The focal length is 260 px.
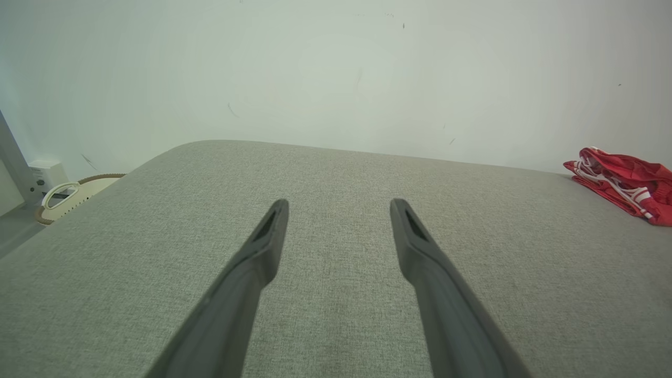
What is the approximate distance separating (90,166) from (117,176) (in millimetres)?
95

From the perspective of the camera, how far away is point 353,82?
22.50 inches

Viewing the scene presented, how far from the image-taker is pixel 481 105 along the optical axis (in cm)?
58.5

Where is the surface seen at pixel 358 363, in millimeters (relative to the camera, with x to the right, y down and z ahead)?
(16, 119, 166)

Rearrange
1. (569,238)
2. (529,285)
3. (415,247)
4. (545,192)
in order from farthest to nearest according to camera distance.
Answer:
(545,192), (569,238), (529,285), (415,247)

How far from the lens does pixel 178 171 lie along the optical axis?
35.4cm

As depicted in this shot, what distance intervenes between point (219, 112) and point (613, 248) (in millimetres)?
725

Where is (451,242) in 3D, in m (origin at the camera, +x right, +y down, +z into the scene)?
(0.118, 0.060, 0.256)

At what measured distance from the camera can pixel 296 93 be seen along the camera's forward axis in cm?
58.5

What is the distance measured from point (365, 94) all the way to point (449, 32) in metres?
0.213

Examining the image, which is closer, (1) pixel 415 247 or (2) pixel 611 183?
(1) pixel 415 247

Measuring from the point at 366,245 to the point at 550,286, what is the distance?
6.70 inches

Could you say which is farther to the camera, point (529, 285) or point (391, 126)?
point (391, 126)

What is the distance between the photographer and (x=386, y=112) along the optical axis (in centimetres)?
59.7

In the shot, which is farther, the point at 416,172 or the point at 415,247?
the point at 416,172

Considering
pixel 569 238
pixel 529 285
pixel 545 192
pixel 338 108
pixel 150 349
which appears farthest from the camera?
pixel 338 108

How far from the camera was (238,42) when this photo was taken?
0.543 metres

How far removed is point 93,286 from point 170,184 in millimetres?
155

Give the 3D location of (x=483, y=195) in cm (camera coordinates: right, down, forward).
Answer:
(20.3, 1.6, 34.5)

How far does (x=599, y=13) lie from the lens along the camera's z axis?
0.490 meters

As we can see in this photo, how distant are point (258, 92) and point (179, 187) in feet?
1.139

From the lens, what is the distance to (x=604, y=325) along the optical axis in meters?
0.196

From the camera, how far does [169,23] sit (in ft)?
1.736
